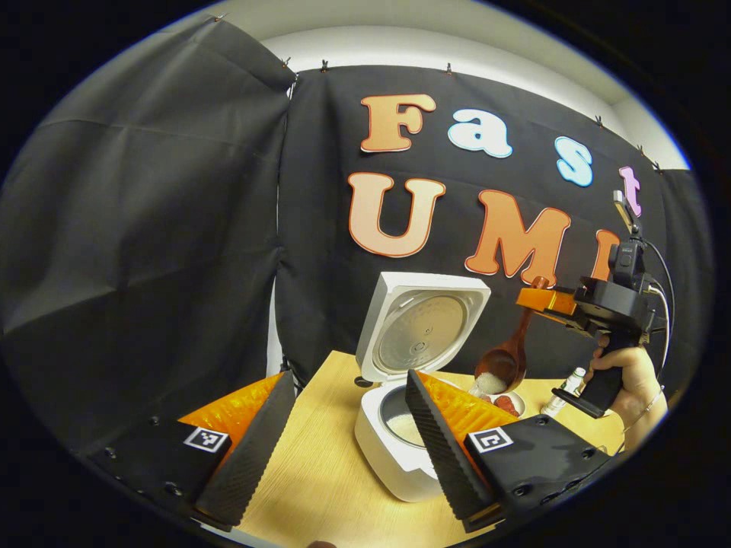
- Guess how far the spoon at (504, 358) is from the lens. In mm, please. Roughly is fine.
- 291 mm
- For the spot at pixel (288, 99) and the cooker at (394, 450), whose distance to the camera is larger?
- The spot at pixel (288, 99)
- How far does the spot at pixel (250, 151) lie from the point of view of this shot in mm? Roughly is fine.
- 663 mm
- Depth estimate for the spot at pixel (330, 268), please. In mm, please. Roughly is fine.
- 944 mm
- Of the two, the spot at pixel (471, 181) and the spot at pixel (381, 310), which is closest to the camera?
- The spot at pixel (381, 310)
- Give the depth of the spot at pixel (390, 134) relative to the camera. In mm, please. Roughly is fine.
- 743 mm
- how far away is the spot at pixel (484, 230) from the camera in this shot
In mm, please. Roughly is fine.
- 719 mm
